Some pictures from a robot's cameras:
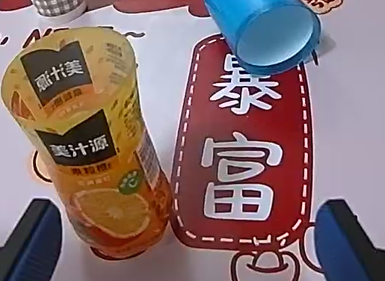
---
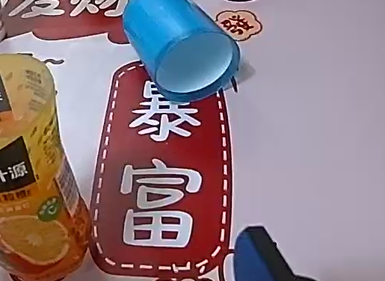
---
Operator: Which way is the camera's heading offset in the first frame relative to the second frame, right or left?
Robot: left
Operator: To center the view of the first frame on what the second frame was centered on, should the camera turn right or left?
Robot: right
